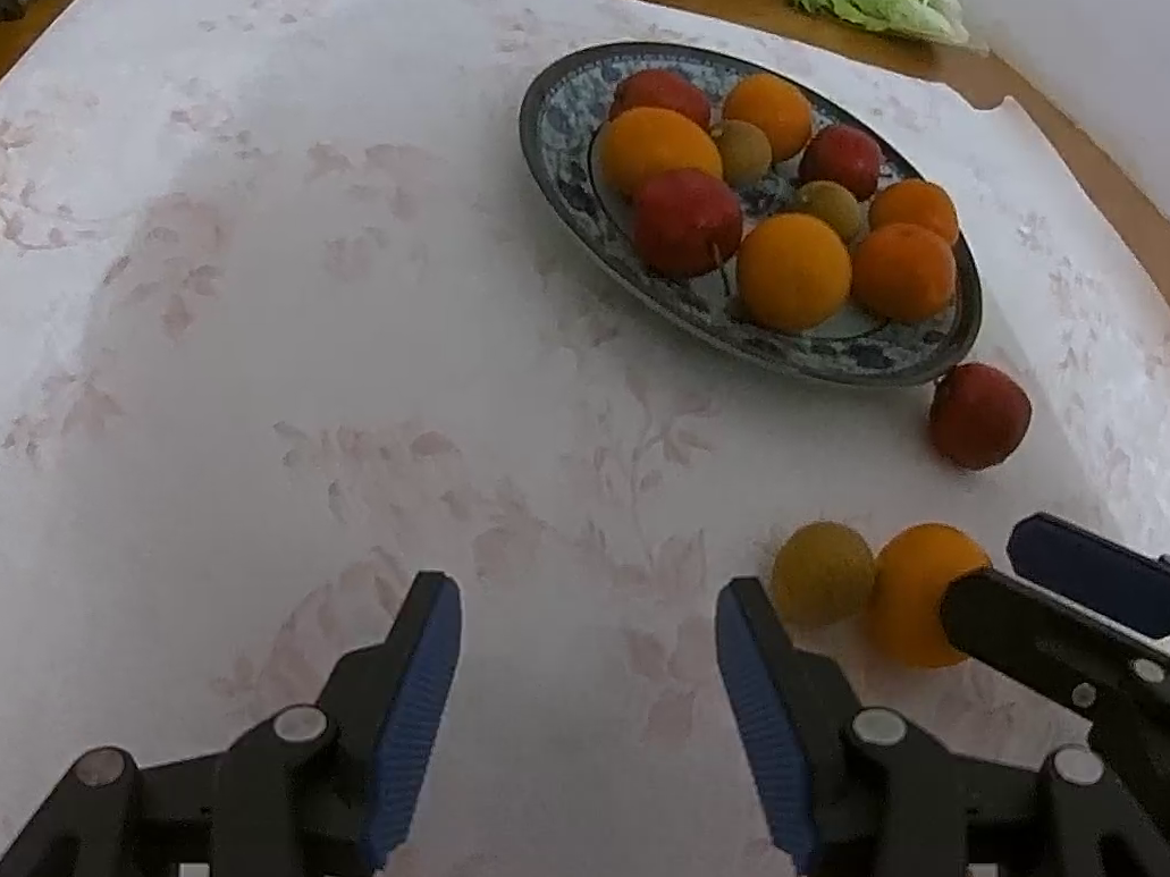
If I poke the small yellow-green fruit seen at (823, 578) on its left side, will it slide toward the centre of the photo? Format: JSON
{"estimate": "no"}
If I push the small yellow-green fruit seen at (823, 578) from its right side, will it move away from the centre or toward the centre of the photo? Format: JSON
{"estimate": "toward the centre"}
